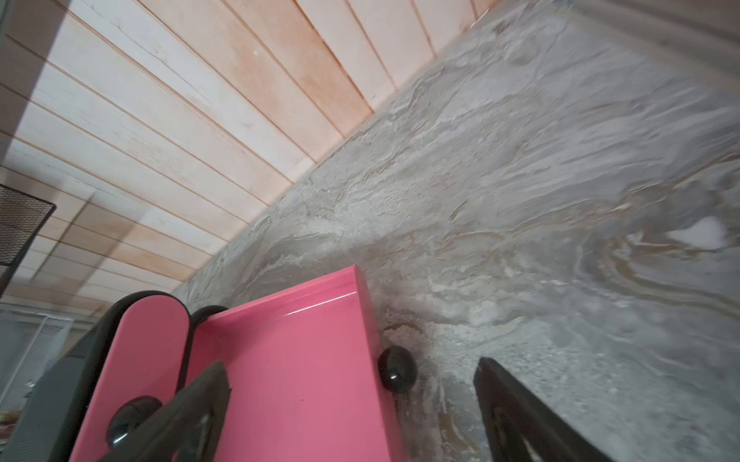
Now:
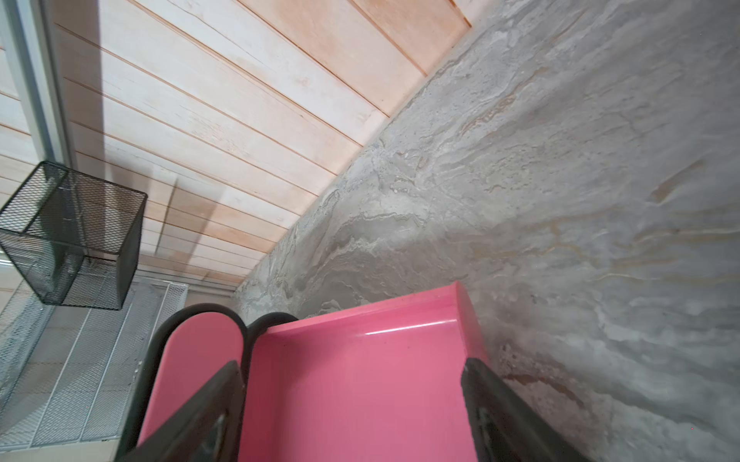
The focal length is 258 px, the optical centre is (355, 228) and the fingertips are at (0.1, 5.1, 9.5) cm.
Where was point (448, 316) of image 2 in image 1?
[351, 290]
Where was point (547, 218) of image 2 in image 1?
[408, 231]
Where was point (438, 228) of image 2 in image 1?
[348, 241]
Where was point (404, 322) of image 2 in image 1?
[320, 298]
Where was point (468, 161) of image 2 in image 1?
[368, 197]
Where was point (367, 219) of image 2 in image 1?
[295, 239]
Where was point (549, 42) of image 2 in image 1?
[411, 133]
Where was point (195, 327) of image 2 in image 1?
[145, 309]
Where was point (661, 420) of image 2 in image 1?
[451, 326]
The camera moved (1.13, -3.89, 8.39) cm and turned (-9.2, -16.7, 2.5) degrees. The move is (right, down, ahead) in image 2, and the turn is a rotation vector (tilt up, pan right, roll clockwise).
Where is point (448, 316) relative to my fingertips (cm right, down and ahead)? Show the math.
Same point in image 1: (351, 290)
Lens distortion: small
Corrected for the turn = (351, 290) rotated by (9.2, 16.7, -2.5) degrees = (429, 247)
Disparity in y = 247 − 316 = -69 px
Pixels from centre = 247 − 228 = 19 px
Depth = (focal length × move down − pixels from centre × move ahead) ÷ disparity = (258 × (-3.89) − 19 × 8.39) ÷ (-69) = (-1003.62 − 159.41) ÷ (-69) = -1163.03 ÷ (-69) = 16.9 cm
Right of the camera ≈ 6.1 cm
Down from the camera ≈ 5.4 cm
From the fingertips = (right, down, depth) − fingertips = (6.1, 5.4, 16.9) − (0.1, 5.1, 9.5) = (6.0, 0.3, 7.4) cm
Between the fingers? no
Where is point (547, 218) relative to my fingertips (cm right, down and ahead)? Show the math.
Same point in image 1: (408, 231)
Lens distortion: small
Corrected for the turn = (408, 231) rotated by (9.2, 16.7, -2.5) degrees = (495, 183)
Disparity in x = 495 − 547 = -52 px
Pixels from centre = 495 − 355 = 140 px
Depth = (focal length × move right − pixels from centre × move ahead) ÷ disparity = (258 × 1.13 − 140 × 8.39) ÷ (-52) = (291.54 − 1174.6) ÷ (-52) = -883.06 ÷ (-52) = 17.0 cm
Right of the camera = (x − centre x) × depth ÷ focal length = (547 − 355) × 17.0 ÷ 258 = 12.7 cm
Down from the camera = (y − centre y) × depth ÷ focal length = (218 − 228) × 17.0 ÷ 258 = -0.7 cm
From the fingertips = (right, down, depth) − fingertips = (12.7, -0.7, 17.0) − (0.1, 5.1, 9.5) = (12.6, -5.8, 7.5) cm
Between the fingers? no
